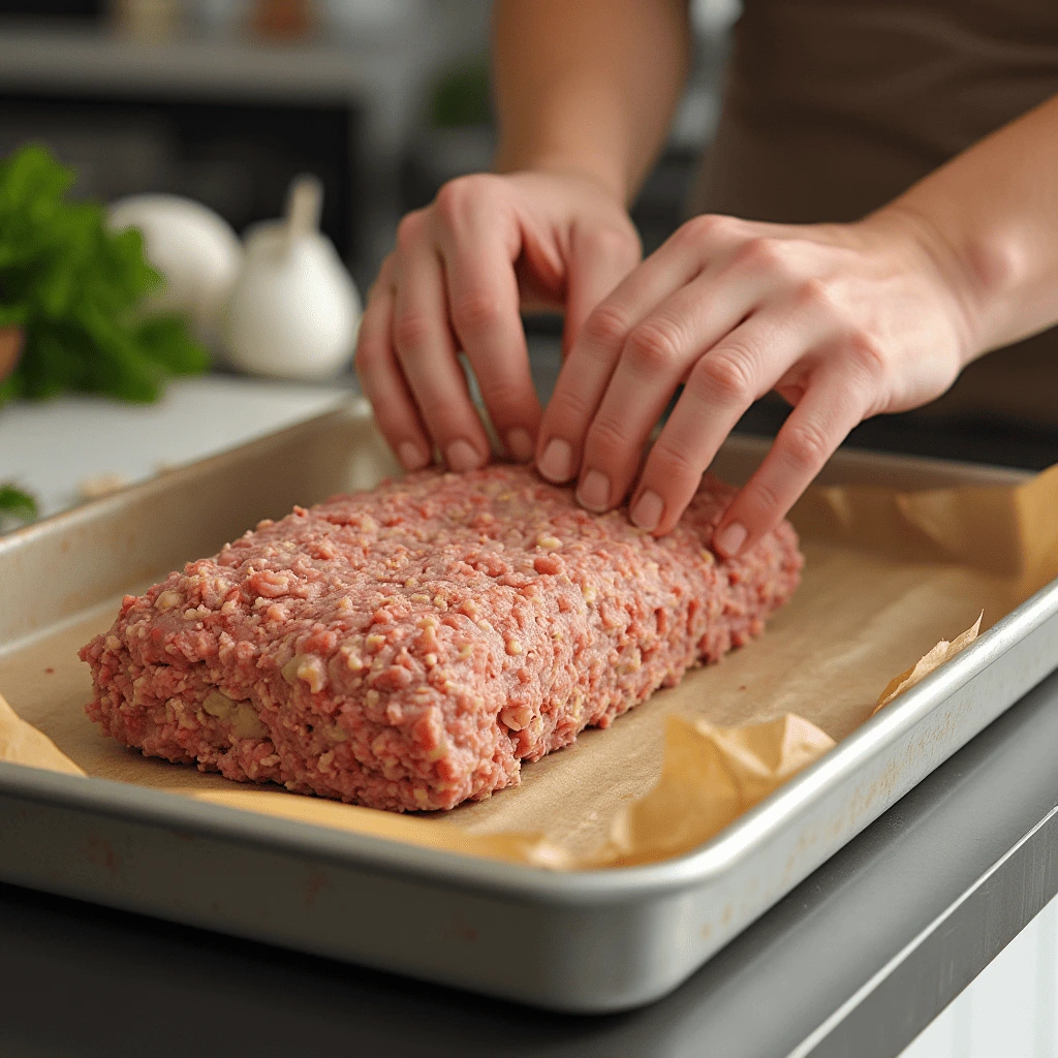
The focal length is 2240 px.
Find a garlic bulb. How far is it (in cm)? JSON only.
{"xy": [293, 297], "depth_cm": 96.7}
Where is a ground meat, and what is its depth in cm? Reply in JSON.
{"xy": [425, 634], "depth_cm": 54.0}
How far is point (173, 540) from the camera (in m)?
0.690
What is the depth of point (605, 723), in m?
0.595
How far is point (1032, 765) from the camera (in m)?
0.552
